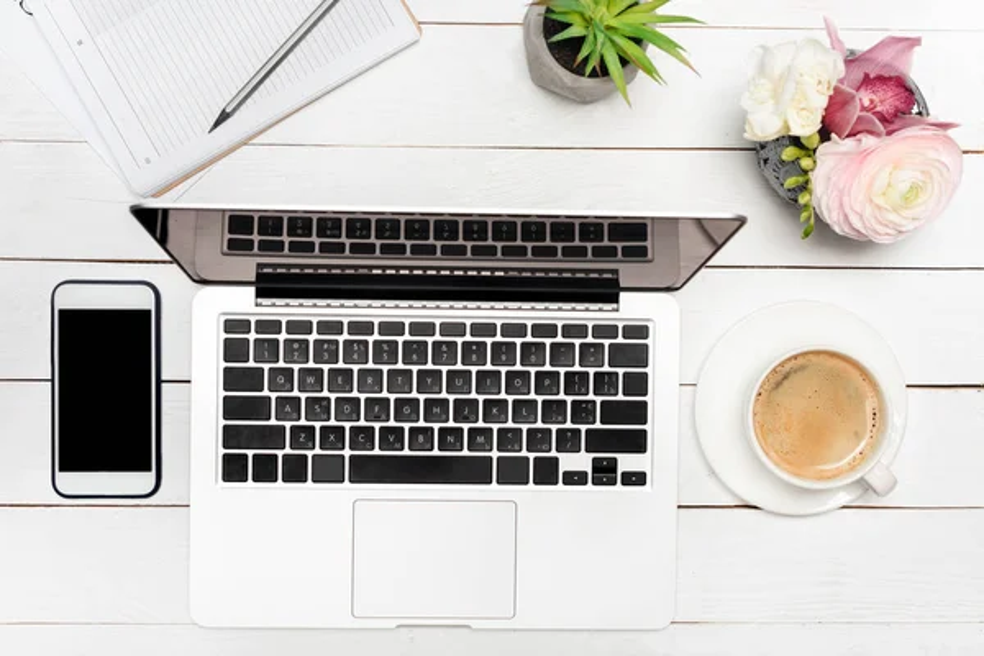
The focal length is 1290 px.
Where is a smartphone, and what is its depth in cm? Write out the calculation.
Position in the image: (105, 389)
Endpoints: (105, 282), (105, 496)
Apparent size = 496 − 282 = 214 px
Actual size ≈ 14.1 cm
Distance from the camera = focal length × actual size ÷ apparent size = 1290 × 14.1 ÷ 214 = 85.0 cm
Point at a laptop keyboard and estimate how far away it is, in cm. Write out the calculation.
Position in the image: (433, 404)
Endpoints: (220, 400), (646, 404)
Apparent size = √((646 − 220)² + (404 − 400)²) = 426 px
Actual size ≈ 27.6 cm
Distance from the camera = focal length × actual size ÷ apparent size = 1290 × 27.6 ÷ 426 = 83.6 cm
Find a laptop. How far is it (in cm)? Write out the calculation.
Position in the image: (433, 417)
Endpoints: (192, 407), (674, 422)
Apparent size = √((674 − 192)² + (422 − 407)²) = 482 px
Actual size ≈ 31.2 cm
Distance from the camera = focal length × actual size ÷ apparent size = 1290 × 31.2 ÷ 482 = 83.5 cm
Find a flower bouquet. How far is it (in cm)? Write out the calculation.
Position in the image: (850, 136)
Endpoints: (756, 50), (938, 215)
Apparent size = √((938 − 756)² + (215 − 50)²) = 246 px
Actual size ≈ 15.1 cm
Distance from the camera = focal length × actual size ÷ apparent size = 1290 × 15.1 ÷ 246 = 79.2 cm
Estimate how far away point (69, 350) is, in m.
0.855
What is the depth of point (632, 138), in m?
0.866
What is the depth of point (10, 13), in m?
0.842
